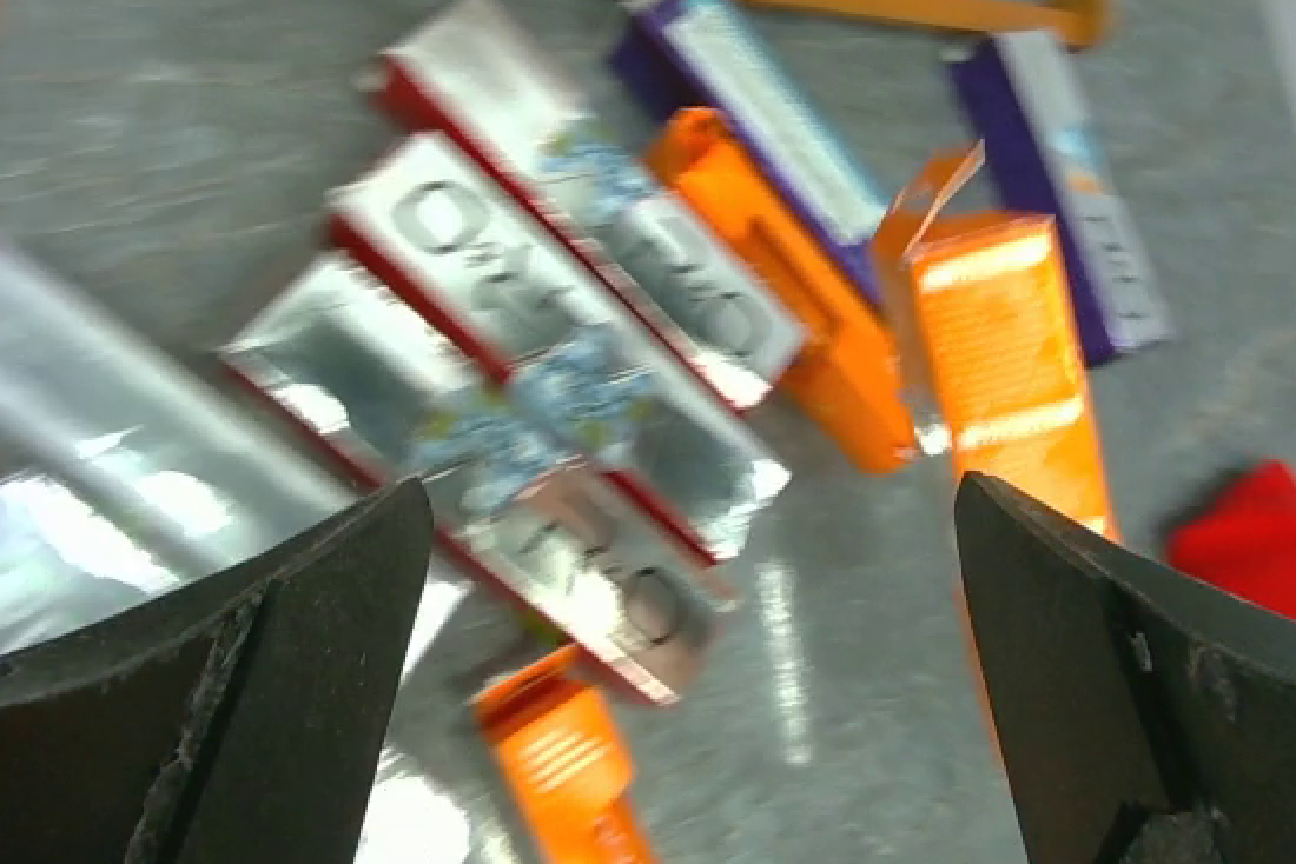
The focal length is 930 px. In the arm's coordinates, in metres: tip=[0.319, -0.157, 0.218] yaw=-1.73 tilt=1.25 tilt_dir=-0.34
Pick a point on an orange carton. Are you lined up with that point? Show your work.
Orange carton: at (842, 377)
Where the gripper would land, going straight down: (451, 595)
Offset right in the image: about 0.160 m
Offset up in the image: about 0.101 m
Image right, in the arm's axes = (cos(yaw), sin(yaw)) = (cos(-1.73), sin(-1.73)) = (-0.159, -0.987)
Image up, in the arm's axes = (-sin(yaw), cos(yaw)) = (0.987, -0.159)
Move = offset right * image right + offset up * image up = 0.160 * (-0.159, -0.987) + 0.101 * (0.987, -0.159) = (0.074, -0.174) m
New position = tip + move = (0.319, -0.157) + (0.074, -0.174) = (0.393, -0.331) m
Distance to move = sqrt(0.074^2 + (-0.174)^2) = 0.189 m
Lined up (within 0.02 m)? 0.189 >= 0.02, so no
